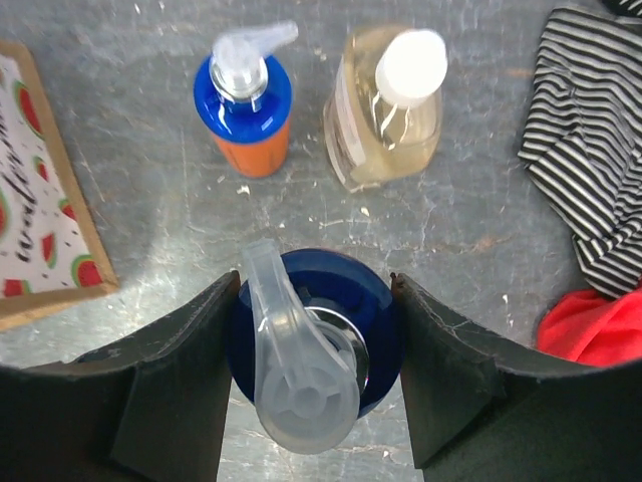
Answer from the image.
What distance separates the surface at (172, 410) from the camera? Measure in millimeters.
76 mm or so.
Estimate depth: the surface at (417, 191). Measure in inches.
Approximately 14.4 in.
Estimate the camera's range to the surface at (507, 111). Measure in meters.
Roughly 0.376 m.
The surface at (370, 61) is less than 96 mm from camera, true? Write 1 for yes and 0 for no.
0
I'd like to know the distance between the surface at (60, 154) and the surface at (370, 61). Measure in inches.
Roughly 10.6 in in a straight line.
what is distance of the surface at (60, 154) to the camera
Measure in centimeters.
Roughly 32.4 cm.
